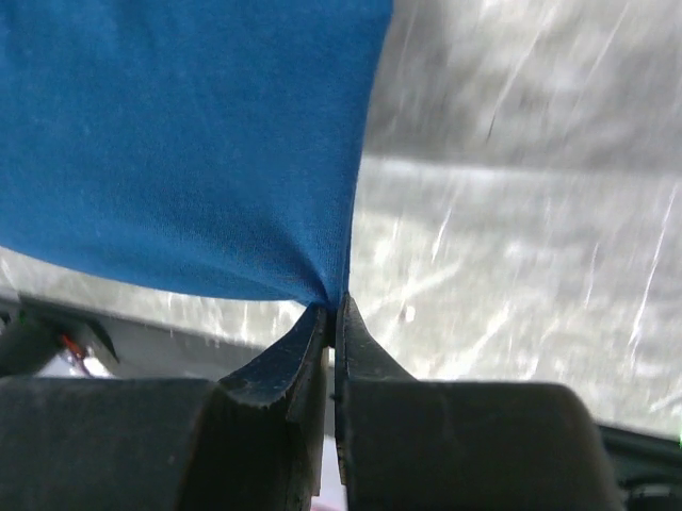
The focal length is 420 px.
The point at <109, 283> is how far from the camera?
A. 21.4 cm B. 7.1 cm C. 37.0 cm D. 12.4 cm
C. 37.0 cm

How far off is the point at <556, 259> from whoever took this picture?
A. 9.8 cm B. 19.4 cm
B. 19.4 cm

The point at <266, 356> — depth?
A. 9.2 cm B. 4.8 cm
A. 9.2 cm

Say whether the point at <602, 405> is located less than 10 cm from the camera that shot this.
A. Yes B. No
B. No

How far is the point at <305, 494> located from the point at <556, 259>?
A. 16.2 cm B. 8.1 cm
A. 16.2 cm

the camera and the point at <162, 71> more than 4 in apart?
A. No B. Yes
B. Yes

